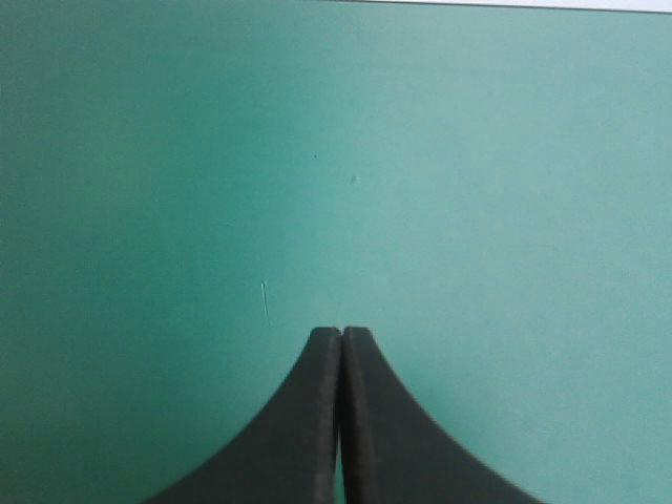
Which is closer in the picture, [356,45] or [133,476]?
[133,476]

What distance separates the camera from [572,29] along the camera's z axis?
0.351 meters

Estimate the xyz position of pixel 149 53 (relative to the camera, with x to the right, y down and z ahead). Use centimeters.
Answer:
(-13.9, -13.1, 39.2)

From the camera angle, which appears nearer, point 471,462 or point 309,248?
point 471,462

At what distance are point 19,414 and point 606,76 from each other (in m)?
0.424

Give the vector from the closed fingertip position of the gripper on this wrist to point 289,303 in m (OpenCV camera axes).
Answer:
(-0.029, 0.015, 0.196)

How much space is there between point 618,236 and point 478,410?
0.130 m

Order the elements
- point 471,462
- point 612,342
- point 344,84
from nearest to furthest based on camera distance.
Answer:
point 471,462, point 612,342, point 344,84

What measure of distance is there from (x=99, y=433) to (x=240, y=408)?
8.6cm

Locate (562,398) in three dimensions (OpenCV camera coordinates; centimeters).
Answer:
(12.2, 9.2, 28.2)

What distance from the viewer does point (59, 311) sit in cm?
33.6

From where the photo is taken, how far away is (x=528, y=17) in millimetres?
359

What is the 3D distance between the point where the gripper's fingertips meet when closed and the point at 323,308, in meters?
0.194

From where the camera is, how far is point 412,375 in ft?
0.973

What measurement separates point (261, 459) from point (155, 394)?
0.270 metres

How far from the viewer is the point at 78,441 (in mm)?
308

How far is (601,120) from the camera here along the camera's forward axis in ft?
1.079

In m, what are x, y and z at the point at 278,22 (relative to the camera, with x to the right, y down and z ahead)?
(-0.041, -0.152, 0.386)

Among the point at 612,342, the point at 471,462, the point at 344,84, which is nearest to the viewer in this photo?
the point at 471,462

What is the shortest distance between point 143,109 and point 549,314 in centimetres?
30.4

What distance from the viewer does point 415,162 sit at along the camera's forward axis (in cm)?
33.8

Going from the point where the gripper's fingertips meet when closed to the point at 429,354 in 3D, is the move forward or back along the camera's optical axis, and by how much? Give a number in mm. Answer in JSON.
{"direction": "forward", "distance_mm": 176}

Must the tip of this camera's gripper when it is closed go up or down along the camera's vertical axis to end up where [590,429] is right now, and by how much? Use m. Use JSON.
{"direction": "down", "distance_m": 0.074}

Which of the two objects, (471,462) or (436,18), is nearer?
(471,462)

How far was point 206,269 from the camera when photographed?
1.093 ft

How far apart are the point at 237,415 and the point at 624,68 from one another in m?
0.324

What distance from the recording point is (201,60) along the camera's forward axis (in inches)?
15.12
